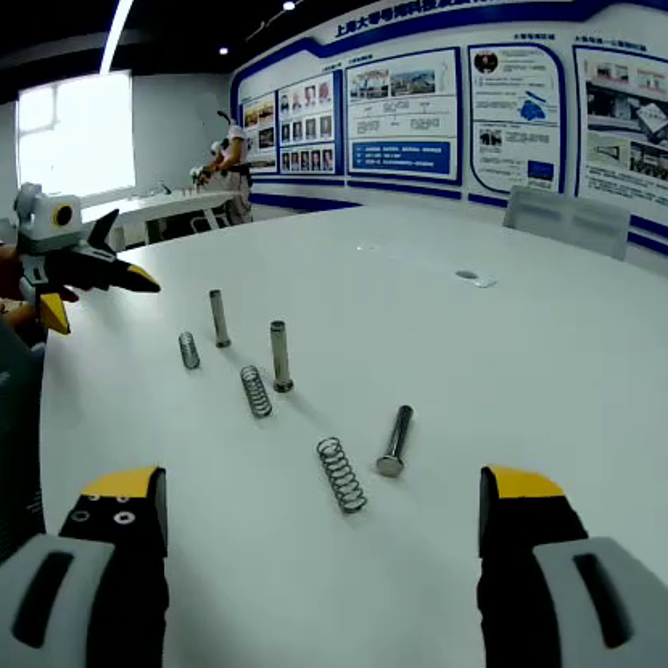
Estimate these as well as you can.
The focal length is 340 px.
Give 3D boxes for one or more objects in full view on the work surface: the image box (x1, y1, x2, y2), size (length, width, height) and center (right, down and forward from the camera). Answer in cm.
metal pin: [377, 406, 414, 476]; [5.4, 1.5, 1.5]; [4.2, 7.0, 21.1] cm

